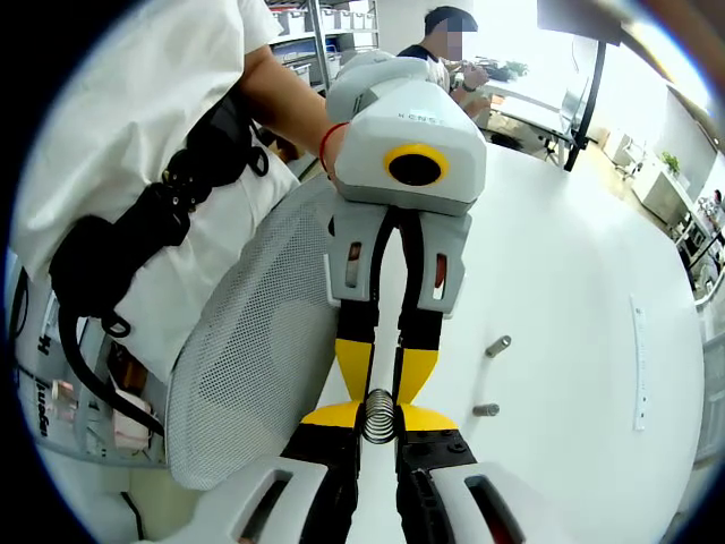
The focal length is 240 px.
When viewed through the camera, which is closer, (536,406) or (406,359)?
(406,359)

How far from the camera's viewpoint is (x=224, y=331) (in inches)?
8.92

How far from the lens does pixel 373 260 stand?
0.136 meters

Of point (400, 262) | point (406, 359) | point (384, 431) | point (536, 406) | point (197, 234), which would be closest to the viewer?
point (384, 431)

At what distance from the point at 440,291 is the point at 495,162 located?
0.588 m

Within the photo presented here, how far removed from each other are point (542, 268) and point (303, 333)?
411 millimetres

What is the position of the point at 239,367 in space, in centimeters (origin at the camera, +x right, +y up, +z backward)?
(-15.2, -8.8, -23.4)

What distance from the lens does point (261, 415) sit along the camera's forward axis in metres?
0.240

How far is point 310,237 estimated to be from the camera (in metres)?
0.314

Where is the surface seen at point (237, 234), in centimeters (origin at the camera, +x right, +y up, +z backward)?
(-12.8, 5.3, -19.7)

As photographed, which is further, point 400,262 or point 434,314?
point 400,262

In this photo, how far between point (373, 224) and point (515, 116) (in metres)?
0.789

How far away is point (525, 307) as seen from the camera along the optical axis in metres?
0.322

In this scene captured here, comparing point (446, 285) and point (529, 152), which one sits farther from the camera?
point (529, 152)

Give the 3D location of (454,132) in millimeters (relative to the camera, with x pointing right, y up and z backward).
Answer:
(31, 60, -73)

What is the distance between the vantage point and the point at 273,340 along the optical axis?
27.7 cm

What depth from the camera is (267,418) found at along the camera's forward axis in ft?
0.809

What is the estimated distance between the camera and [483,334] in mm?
310

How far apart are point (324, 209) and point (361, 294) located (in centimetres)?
23.0

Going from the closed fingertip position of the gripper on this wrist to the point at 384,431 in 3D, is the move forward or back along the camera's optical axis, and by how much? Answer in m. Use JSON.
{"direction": "back", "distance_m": 0.027}

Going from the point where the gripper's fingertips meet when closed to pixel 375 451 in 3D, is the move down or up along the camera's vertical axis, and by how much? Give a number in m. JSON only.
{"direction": "down", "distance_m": 0.137}

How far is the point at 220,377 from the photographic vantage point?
21.0 cm

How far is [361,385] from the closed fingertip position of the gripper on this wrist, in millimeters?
13

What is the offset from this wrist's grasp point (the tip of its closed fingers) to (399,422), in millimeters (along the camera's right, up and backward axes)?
(8, 2, 28)

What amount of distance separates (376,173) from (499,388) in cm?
30.1

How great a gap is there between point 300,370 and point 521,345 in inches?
12.35

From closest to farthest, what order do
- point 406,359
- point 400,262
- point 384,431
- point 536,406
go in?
point 384,431 → point 406,359 → point 536,406 → point 400,262
